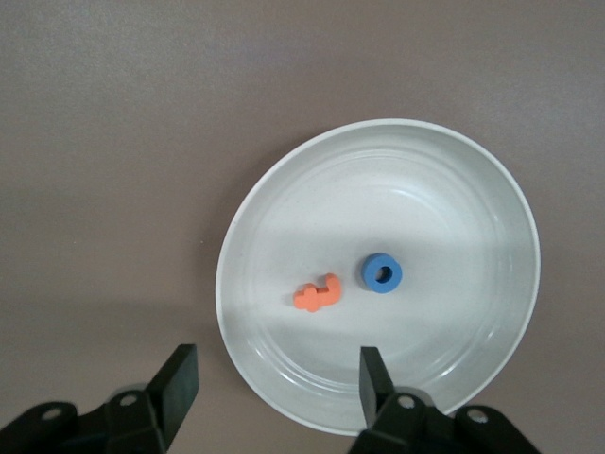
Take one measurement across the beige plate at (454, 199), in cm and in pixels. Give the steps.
Physical size ≈ 19.5 cm
Opposite edges: (216, 311), (537, 237)
Size in the image = √((537 - 216)² + (311 - 237)²) = 329 px
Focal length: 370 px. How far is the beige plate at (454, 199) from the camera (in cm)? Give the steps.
Distance from the camera = focal length · physical size / size in the image = 370 · 19.5 / 329 = 21.9 cm
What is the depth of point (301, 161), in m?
0.20
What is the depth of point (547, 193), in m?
0.24
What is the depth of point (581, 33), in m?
0.22
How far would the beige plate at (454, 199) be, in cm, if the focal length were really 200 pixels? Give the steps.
Distance from the camera = focal length · physical size / size in the image = 200 · 19.5 / 329 = 11.9 cm
